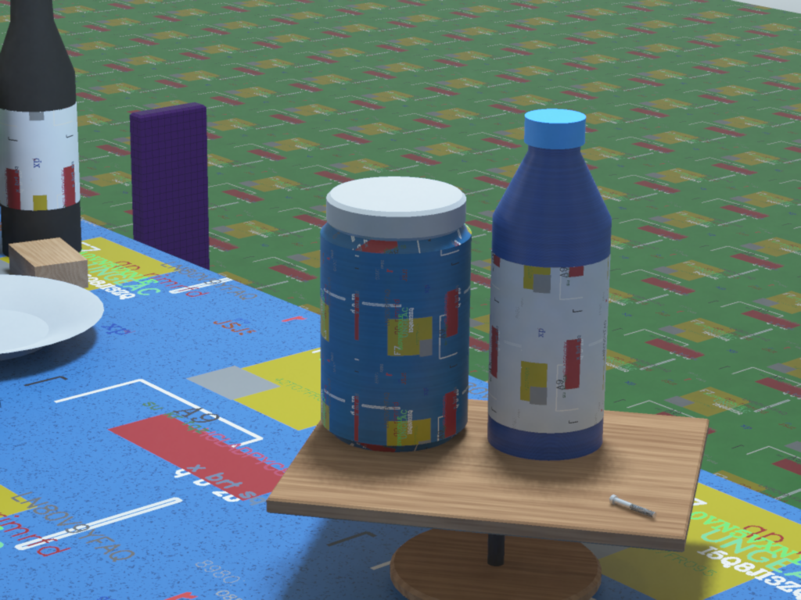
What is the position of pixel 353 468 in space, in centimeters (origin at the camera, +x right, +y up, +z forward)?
(-2.4, -8.4, 107.7)

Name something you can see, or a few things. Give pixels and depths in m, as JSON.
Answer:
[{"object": "block", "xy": [48, 261], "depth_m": 1.556}, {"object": "jar", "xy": [395, 313], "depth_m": 1.068}]

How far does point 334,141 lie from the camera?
194.90 inches

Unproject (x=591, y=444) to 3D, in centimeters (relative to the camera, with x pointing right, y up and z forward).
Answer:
(9.7, -7.4, 109.7)

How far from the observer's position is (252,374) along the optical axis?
139.7cm

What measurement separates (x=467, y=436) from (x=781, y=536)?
18.6 cm

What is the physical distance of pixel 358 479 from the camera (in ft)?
3.491

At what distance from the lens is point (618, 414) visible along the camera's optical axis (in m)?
1.151

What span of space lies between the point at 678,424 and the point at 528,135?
186 millimetres

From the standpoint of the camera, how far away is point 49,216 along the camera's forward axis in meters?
1.617

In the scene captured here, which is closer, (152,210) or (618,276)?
(152,210)

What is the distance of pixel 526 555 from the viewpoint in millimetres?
1121

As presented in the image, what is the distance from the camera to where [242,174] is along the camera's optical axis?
466.7 cm

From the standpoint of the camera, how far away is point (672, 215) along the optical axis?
4395 mm

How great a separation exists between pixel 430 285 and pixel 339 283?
46mm

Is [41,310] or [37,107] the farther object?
[37,107]

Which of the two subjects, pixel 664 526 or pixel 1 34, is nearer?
pixel 664 526

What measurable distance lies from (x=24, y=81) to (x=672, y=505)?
0.727 m
